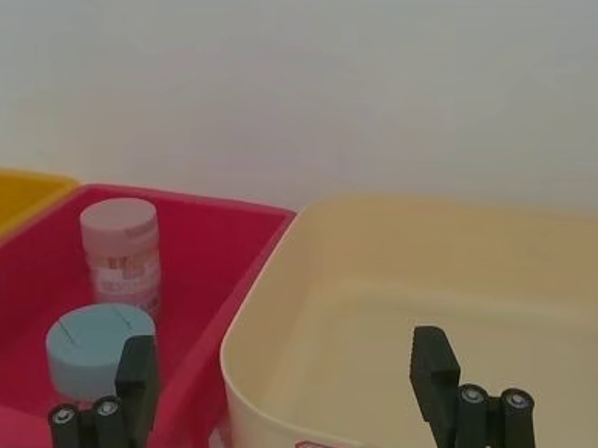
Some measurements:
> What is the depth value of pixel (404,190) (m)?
0.500
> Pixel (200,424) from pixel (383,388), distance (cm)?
12.9
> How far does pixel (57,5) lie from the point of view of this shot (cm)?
49.9
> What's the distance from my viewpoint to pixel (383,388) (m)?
0.378
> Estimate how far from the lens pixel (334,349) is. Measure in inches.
16.1
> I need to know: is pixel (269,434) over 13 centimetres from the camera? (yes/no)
yes
